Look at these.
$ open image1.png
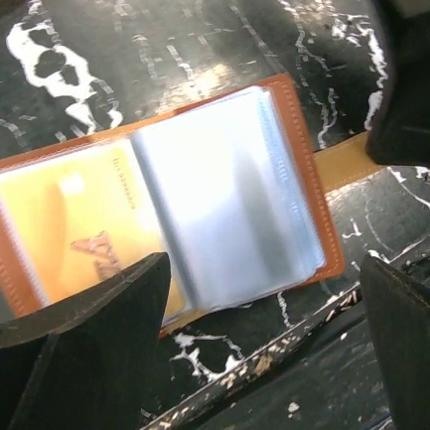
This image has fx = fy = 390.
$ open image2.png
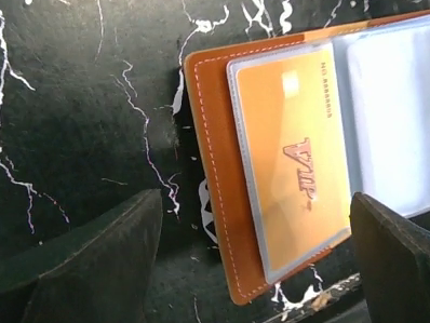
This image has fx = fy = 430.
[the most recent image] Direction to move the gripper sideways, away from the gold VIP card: left.
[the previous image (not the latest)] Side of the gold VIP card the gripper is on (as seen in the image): right
